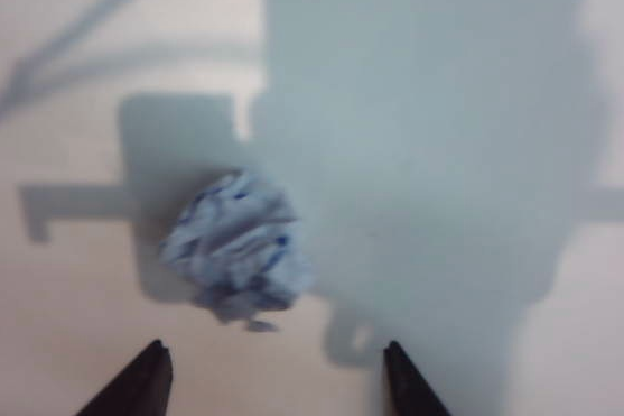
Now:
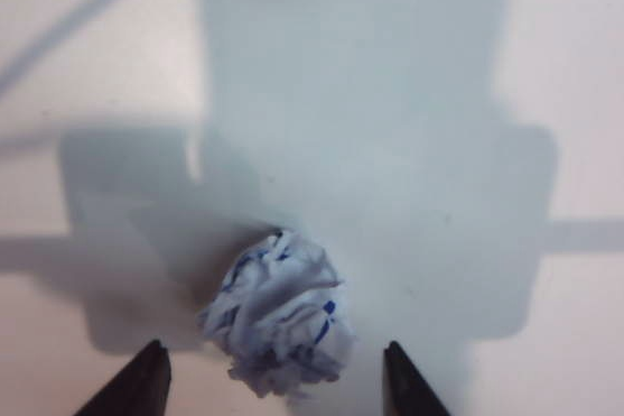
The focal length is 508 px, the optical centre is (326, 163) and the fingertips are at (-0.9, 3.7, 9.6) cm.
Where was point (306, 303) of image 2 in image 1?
[259, 236]
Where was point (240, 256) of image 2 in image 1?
[198, 193]
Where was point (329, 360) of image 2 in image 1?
[280, 288]
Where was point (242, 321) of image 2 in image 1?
[201, 252]
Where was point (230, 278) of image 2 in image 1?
[187, 213]
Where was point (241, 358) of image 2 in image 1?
[202, 286]
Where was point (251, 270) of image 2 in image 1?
[206, 206]
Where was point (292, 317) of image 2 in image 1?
[245, 248]
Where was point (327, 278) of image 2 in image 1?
[283, 215]
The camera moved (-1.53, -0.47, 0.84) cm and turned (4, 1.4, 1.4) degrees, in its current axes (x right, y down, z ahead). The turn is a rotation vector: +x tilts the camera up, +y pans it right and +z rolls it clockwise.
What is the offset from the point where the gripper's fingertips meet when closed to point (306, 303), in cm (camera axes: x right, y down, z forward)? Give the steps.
Same point in image 1: (259, 236)
Lens distortion: small
Without the rotation = (259, 236) rotated by (-4, -1.4, -1.4) degrees = (248, 275)
Parallax in x = 248 - 306 = -58 px
Pixels from centre = 248 - 326 = -78 px
Depth = (focal length · move right - pixels from centre · move ahead) / parallax = (508 · (-1.53) - (-78) · 0.84) / (-58) = (-777.24 - (-65.52)) / (-58) = -711.72 / (-58) = 12.3 cm
Right of the camera = (x - centre x) · depth / focal length = (306 - 326) · 12.3 / 508 = -0.5 cm
Down from the camera = (y - centre y) · depth / focal length = (303 - 163) · 12.3 / 508 = 3.4 cm
Offset = (right, down, depth) - fingertips = (-0.5, 3.4, 12.3) - (-0.9, 3.7, 9.6) = (0.4, -0.3, 2.7) cm
Between the fingers? no
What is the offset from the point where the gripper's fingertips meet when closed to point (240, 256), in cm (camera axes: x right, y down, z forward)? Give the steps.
Same point in image 1: (198, 193)
Lens distortion: small
Without the rotation = (198, 193) rotated by (-4, -1.4, -1.4) degrees = (185, 232)
Parallax in x = 185 - 240 = -55 px
Pixels from centre = 185 - 326 = -141 px
Depth = (focal length · move right - pixels from centre · move ahead) / parallax = (508 · (-1.53) - (-141) · 0.84) / (-55) = (-777.24 - (-118.44)) / (-55) = -658.8 / (-55) = 12.0 cm
Right of the camera = (x - centre x) · depth / focal length = (240 - 326) · 12.0 / 508 = -2.0 cm
Down from the camera = (y - centre y) · depth / focal length = (256 - 163) · 12.0 / 508 = 2.2 cm
Offset = (right, down, depth) - fingertips = (-2.0, 2.2, 12.0) - (-0.9, 3.7, 9.6) = (-1.1, -1.5, 2.4) cm
Between the fingers? no
